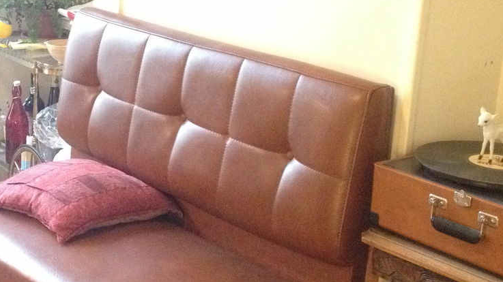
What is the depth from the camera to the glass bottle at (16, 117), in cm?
404.9
